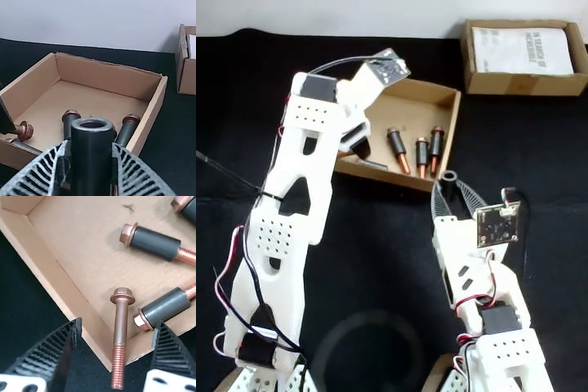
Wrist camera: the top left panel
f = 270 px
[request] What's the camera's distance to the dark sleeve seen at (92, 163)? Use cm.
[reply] ~12.2cm
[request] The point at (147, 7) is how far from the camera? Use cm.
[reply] ~40.7cm
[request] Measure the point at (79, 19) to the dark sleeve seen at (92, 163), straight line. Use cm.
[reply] ~35.3cm
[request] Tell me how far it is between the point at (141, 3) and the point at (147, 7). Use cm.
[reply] ~1.0cm
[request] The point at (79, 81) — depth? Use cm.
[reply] ~36.3cm
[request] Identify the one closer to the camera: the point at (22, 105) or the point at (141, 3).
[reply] the point at (22, 105)
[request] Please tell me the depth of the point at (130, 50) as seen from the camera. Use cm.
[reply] ~45.3cm
